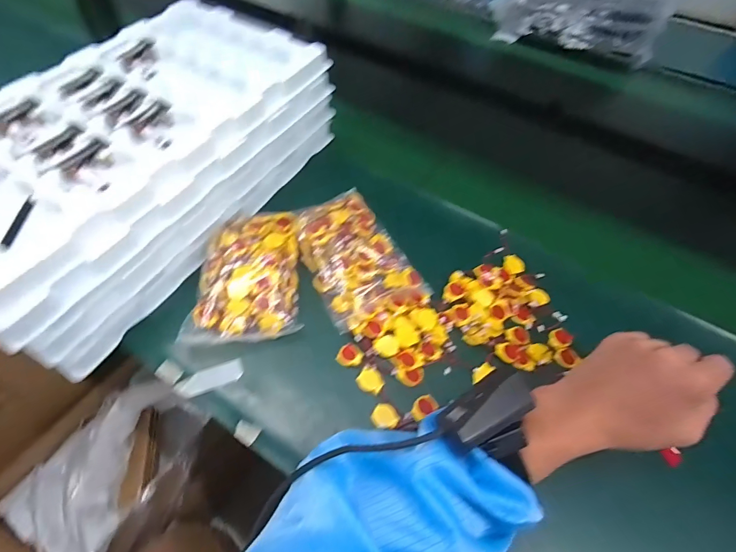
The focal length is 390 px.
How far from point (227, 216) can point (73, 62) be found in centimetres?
25.5

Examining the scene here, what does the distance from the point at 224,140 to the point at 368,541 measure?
14.60 inches

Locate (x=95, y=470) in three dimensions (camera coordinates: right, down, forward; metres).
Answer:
(-0.472, 0.336, 0.655)

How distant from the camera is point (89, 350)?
0.35 meters

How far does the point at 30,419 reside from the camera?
66.0cm

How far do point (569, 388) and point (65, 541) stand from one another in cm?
82.0

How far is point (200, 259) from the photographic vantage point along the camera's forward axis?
1.400 feet

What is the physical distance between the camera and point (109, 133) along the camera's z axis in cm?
36.8

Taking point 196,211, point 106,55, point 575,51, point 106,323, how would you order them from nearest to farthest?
point 106,323
point 196,211
point 106,55
point 575,51

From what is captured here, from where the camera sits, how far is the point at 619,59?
822mm

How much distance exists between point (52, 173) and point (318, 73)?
304 mm

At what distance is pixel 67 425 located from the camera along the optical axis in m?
0.71

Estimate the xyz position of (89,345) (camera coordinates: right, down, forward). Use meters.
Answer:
(-0.259, 0.064, 0.349)

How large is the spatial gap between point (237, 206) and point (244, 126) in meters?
0.09

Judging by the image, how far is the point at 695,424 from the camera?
0.29 m

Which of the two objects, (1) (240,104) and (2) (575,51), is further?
(2) (575,51)

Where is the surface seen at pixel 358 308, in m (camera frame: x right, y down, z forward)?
(-0.011, 0.034, 0.400)

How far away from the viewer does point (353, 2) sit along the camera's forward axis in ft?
3.41

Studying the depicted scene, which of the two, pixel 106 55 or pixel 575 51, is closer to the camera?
pixel 106 55

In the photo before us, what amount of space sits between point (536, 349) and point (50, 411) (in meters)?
0.81

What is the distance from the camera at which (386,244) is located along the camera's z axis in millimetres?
452

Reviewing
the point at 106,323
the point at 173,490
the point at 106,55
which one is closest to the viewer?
the point at 106,323
